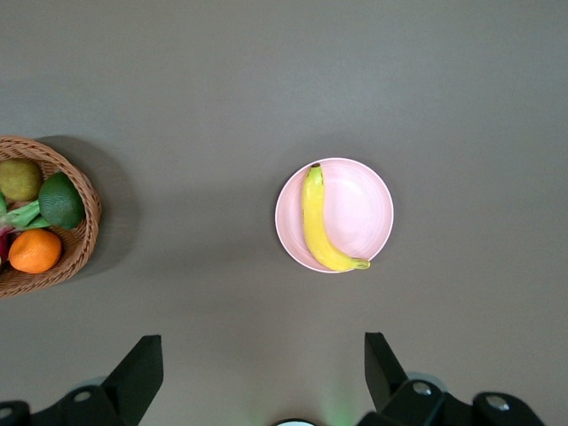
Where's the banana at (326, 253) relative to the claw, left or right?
Right for the banana at (326, 253).
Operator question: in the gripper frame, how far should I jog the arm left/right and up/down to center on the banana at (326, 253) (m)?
It's 0.082 metres right and 0.053 metres down in the gripper's frame.
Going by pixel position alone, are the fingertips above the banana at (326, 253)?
No.
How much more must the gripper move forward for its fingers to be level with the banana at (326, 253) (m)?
That'd be 0.407 metres.
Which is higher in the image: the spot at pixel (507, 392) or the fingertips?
The fingertips are higher in the image.
